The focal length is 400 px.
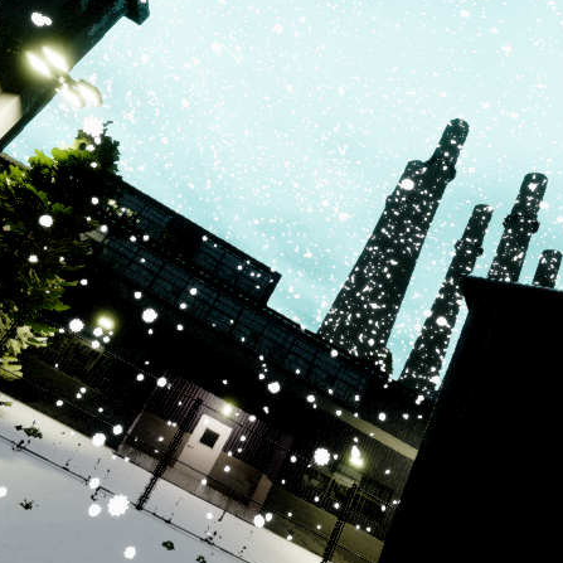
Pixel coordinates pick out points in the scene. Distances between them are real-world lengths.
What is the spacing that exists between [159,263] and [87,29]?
9231 millimetres

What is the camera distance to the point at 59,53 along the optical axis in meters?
12.4

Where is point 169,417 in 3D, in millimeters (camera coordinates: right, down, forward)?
(-4884, 5984, 17928)

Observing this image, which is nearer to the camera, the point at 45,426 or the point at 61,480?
the point at 61,480

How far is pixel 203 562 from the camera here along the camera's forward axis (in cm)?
940

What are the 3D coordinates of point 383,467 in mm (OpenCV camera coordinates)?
(4479, 8133, 17477)

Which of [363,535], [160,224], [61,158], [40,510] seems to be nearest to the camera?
[40,510]

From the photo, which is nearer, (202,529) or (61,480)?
(61,480)

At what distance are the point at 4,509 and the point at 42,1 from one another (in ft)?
48.9

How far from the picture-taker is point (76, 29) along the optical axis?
15.2m

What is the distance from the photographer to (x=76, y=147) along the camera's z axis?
14.5m

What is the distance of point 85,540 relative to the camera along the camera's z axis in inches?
308

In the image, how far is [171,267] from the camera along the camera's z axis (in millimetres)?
17624

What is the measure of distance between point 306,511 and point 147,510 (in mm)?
7905

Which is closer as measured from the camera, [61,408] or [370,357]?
[61,408]

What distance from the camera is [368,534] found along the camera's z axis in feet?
54.8

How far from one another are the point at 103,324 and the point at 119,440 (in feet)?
14.6

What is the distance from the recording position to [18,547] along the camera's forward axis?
6.57 m

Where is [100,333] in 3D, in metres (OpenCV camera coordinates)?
(-3.73, 1.07, 8.48)

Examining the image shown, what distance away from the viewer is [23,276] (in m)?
12.8

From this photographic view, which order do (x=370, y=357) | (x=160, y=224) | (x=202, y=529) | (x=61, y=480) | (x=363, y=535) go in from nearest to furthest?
1. (x=61, y=480)
2. (x=202, y=529)
3. (x=363, y=535)
4. (x=160, y=224)
5. (x=370, y=357)

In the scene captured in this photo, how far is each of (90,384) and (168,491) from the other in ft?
16.7

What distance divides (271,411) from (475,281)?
631 inches
